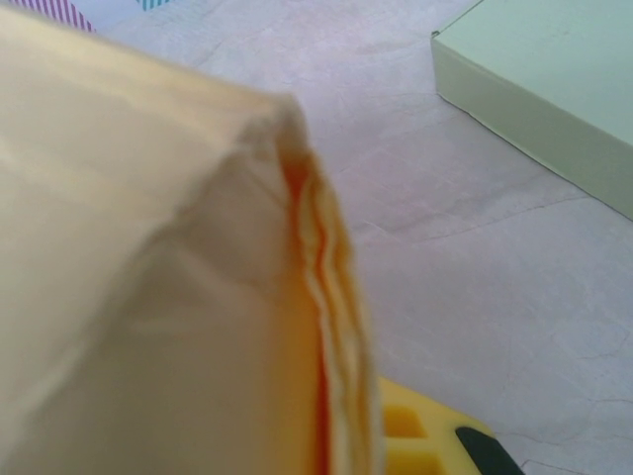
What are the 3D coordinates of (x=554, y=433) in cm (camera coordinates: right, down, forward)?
(9.3, 7.5, 14.8)

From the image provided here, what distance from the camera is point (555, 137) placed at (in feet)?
0.577

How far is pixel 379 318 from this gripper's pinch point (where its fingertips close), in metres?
0.106

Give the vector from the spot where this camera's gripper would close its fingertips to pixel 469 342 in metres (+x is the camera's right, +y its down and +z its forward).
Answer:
(0.069, 0.012, 0.081)

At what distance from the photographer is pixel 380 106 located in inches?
10.16

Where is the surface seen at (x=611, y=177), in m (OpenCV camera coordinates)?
(0.127, -0.026, 0.163)

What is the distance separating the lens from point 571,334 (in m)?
0.160

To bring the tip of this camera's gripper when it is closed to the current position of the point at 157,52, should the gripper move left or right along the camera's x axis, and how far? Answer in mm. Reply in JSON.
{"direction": "left", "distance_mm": 168}

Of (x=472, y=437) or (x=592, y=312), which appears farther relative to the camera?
(x=592, y=312)

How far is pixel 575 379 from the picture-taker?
0.153 meters

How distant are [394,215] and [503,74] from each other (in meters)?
0.086

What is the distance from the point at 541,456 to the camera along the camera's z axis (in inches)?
5.76

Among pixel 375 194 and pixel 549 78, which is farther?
pixel 375 194

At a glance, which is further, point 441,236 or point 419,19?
point 419,19

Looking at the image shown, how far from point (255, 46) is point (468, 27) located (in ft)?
0.680

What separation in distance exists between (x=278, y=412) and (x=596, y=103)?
0.173m

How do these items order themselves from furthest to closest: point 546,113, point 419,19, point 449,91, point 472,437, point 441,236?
1. point 419,19
2. point 449,91
3. point 441,236
4. point 546,113
5. point 472,437

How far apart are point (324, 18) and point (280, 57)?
0.051m

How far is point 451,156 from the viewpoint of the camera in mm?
220

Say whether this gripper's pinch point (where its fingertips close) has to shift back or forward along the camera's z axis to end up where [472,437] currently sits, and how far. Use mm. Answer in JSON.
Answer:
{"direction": "back", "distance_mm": 32}

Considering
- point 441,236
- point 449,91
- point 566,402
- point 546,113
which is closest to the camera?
point 566,402

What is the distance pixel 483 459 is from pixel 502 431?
4.76 inches

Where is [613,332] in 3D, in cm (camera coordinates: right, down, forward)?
(12.2, 3.8, 15.5)

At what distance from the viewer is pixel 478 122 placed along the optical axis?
0.734ft

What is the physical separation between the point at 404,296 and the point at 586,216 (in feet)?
0.300

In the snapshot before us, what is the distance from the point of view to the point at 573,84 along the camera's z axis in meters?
0.165

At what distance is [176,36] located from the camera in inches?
16.42
